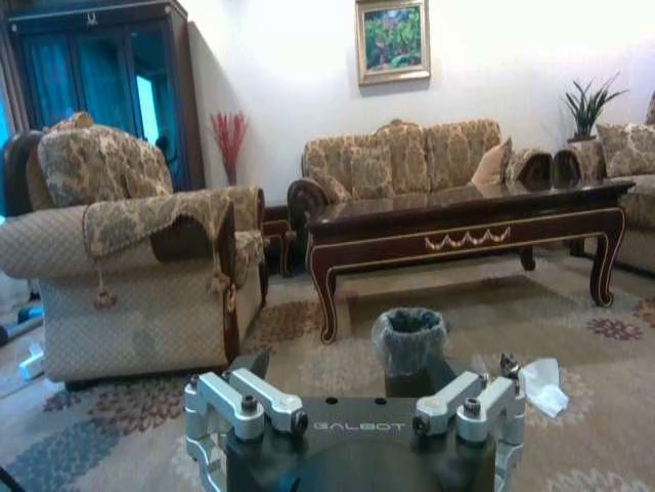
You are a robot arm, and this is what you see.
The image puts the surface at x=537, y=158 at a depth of 2.70 m.
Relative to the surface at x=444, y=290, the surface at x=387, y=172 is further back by 0.98 m.
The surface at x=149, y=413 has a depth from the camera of 1.38 m.
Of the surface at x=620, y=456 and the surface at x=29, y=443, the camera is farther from the surface at x=29, y=443.
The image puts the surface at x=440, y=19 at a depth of 3.50 m.
